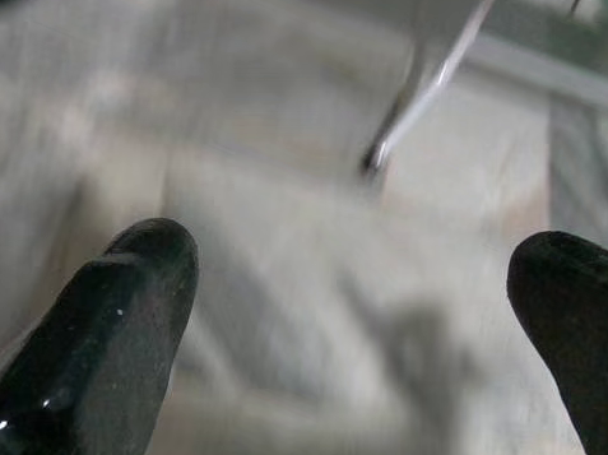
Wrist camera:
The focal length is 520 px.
(1) Report the depth value at point (177, 152). In inches, please. Use a full sentence.
Solution: Relative to the camera, point (177, 152) sits at a depth of 30.6 inches.
(2) Report the depth value at point (333, 398). In inches, please. Use a full sentence.
Solution: Relative to the camera, point (333, 398) sits at a depth of 26.9 inches.
(3) Report the depth value at point (130, 140). In inches, please. Use a full sentence.
Solution: Relative to the camera, point (130, 140) sits at a depth of 30.2 inches.
(4) Report the depth value at point (135, 370). In inches, please. Use a full sentence.
Solution: Relative to the camera, point (135, 370) sits at a depth of 2.9 inches.
(5) Report the depth value at point (198, 153). In inches, please. Use a full sentence.
Solution: Relative to the camera, point (198, 153) sits at a depth of 30.8 inches.
(6) Report the depth value at point (230, 279). In inches, please. Use a full sentence.
Solution: Relative to the camera, point (230, 279) sits at a depth of 28.1 inches.
(7) Give an estimate of the distance between point (130, 140) and point (361, 246). In inches, please. Use a full sentence.
Solution: Measured point to point, point (130, 140) and point (361, 246) are 14.7 inches apart.
